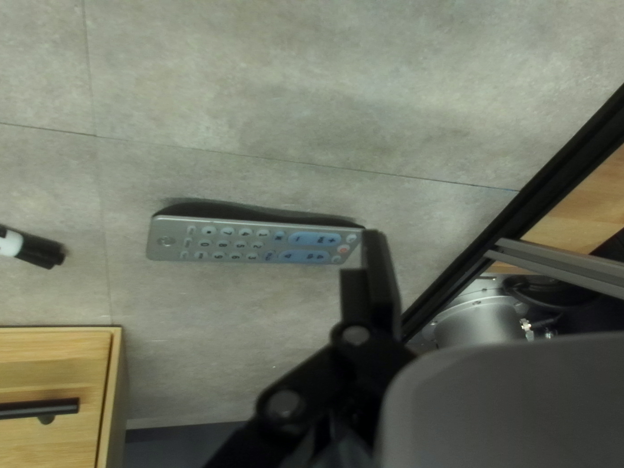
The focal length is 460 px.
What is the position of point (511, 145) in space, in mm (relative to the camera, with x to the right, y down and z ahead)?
(138, -61, 315)

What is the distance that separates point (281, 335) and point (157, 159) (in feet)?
0.963

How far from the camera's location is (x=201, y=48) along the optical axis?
9.21 inches

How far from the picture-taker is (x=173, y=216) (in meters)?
0.295

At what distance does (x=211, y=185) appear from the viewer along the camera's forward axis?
31.3 cm

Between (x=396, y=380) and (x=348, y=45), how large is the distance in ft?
0.656

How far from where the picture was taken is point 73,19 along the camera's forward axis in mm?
216

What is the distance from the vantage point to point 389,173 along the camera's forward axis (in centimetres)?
32.4

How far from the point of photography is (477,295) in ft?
1.654

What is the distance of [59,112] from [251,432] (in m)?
0.224

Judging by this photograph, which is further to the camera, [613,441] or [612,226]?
[612,226]

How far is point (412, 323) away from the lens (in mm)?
526

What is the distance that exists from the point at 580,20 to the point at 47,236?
35.9 centimetres

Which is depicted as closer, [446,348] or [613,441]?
[613,441]

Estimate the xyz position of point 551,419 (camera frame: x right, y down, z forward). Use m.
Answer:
(0.037, 0.028, 0.069)

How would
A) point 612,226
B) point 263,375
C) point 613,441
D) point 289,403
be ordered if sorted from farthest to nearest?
1. point 263,375
2. point 612,226
3. point 289,403
4. point 613,441

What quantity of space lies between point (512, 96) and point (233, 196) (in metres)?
0.191

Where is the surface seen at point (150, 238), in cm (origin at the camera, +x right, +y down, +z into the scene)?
(-10.2, 0.3, 30.5)

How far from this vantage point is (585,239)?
1.434ft

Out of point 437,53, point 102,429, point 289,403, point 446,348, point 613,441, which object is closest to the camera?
point 613,441

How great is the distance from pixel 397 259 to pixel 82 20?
297 millimetres

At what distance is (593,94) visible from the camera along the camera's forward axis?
285 millimetres

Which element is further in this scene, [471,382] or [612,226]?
[612,226]
